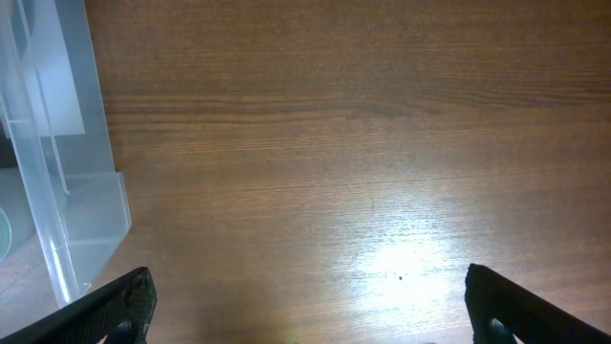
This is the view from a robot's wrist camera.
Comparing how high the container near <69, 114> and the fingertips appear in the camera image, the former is higher.
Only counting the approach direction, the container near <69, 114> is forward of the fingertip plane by 21.5 cm.
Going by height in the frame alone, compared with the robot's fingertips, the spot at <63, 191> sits higher.
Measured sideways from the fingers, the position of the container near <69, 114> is 22.4 cm left.
